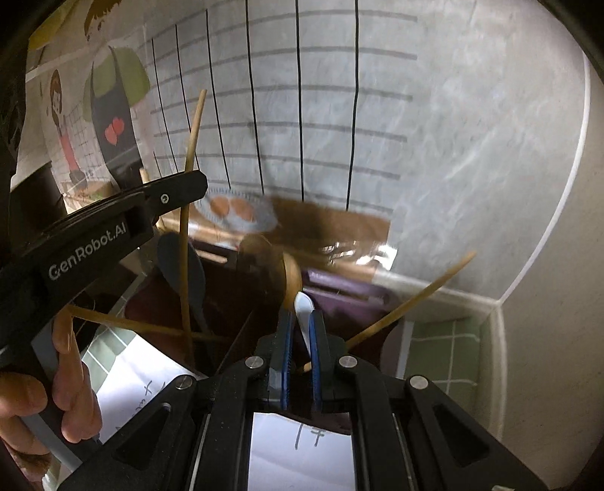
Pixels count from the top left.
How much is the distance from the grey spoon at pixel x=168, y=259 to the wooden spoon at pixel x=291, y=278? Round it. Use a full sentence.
A straight line from the grey spoon at pixel x=168, y=259 to the wooden spoon at pixel x=291, y=278 would be 9 cm long.

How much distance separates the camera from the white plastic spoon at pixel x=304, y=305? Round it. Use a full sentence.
The white plastic spoon at pixel x=304, y=305 is at a depth of 13 cm.

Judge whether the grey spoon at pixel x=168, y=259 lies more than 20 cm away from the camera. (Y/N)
N

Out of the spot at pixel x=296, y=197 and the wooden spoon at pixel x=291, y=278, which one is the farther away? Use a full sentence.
Measured from the camera, the farther of the spot at pixel x=296, y=197 and the wooden spoon at pixel x=291, y=278 is the spot at pixel x=296, y=197.

